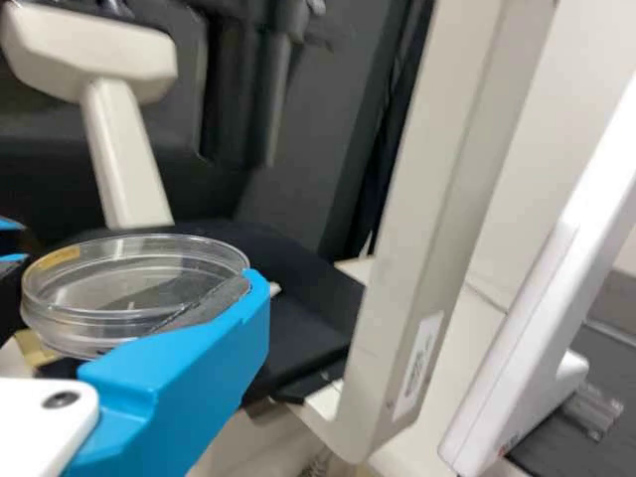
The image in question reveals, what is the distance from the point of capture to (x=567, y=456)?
0.225 metres

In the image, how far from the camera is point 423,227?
0.159 m

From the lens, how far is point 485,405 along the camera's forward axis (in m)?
0.196

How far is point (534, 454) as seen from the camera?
0.731 feet

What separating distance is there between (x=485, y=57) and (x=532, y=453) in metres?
0.191

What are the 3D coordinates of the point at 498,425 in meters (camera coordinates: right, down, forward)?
(0.077, 0.080, 0.192)

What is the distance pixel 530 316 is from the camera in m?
0.189

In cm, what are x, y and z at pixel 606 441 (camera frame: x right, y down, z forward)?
(15.6, 11.0, 24.1)

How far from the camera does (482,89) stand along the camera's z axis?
0.142 metres

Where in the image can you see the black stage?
(308, 318)

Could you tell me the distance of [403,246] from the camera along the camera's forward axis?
0.165 m

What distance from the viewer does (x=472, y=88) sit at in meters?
0.142
